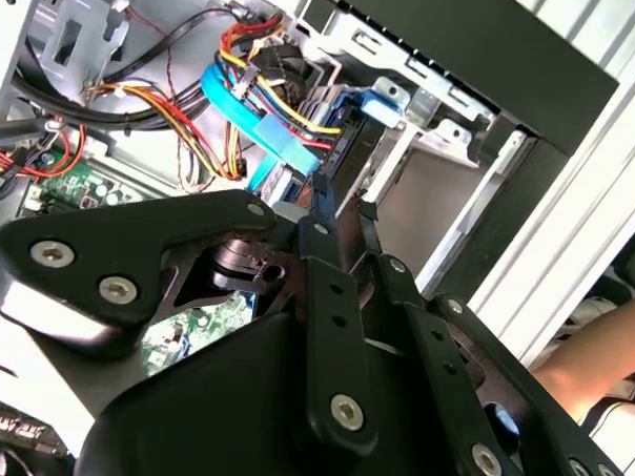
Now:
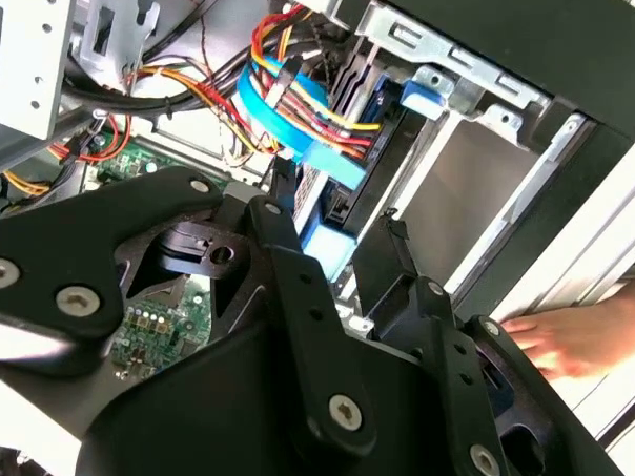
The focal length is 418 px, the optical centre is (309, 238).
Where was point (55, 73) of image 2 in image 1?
[11, 49]
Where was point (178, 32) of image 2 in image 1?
[144, 59]
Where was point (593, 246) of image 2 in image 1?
[535, 293]
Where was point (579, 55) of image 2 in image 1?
[519, 73]
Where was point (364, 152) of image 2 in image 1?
[325, 155]
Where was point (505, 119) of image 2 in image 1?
[456, 133]
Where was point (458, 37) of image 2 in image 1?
[415, 46]
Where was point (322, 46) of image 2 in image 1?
[285, 77]
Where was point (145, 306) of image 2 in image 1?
hidden
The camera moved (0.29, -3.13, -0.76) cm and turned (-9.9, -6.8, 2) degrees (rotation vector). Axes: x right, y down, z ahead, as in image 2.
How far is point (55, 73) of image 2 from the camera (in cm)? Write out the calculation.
Same point in image 1: (11, 49)
Lens distortion: small
With the camera's turn undone = (11, 49) rotated by (9.9, 6.8, -2) degrees = (50, -16)
Shift in y = -16 - 73 = -89 px
Pixels from centre = -16 - 238 = -254 px
Depth = (focal length * move down - pixels from centre * move ahead) / shift = (418 * (-3.13) - (-254) * (-0.76)) / (-89) = (-1308.34 - 193.04) / (-89) = -1501.38 / (-89) = 16.9 cm
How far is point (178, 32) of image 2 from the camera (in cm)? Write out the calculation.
Same point in image 1: (144, 59)
Lens distortion: small
With the camera's turn undone = (144, 59) rotated by (9.9, 6.8, -2) degrees = (179, -19)
Shift in y = -19 - 32 = -51 px
Pixels from centre = -19 - 238 = -257 px
Depth = (focal length * move down - pixels from centre * move ahead) / shift = (418 * (-3.13) - (-257) * (-0.76)) / (-51) = (-1308.34 - 195.32) / (-51) = -1503.66 / (-51) = 29.5 cm
